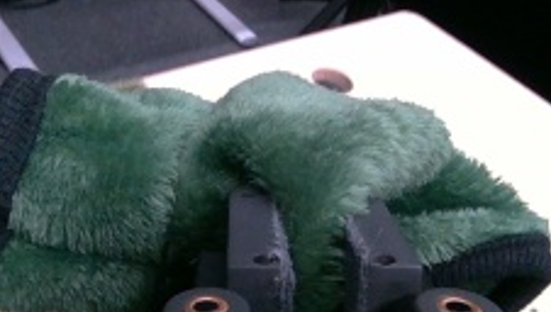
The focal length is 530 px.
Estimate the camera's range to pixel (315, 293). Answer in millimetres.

90 mm.

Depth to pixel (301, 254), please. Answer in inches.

3.6 in.

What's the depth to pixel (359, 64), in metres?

0.660 m.

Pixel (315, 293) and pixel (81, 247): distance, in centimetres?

5.3 cm.

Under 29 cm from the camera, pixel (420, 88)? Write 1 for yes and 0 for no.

0

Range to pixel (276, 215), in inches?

3.8 in.

